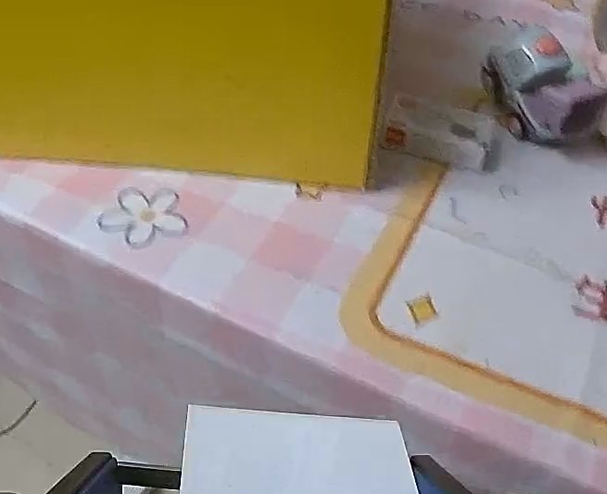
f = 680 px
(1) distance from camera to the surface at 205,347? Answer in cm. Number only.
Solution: 28
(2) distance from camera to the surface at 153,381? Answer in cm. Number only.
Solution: 33
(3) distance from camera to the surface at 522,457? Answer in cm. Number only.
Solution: 23
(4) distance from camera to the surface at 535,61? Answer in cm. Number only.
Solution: 34
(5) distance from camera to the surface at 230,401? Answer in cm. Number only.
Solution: 30
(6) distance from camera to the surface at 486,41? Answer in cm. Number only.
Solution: 45
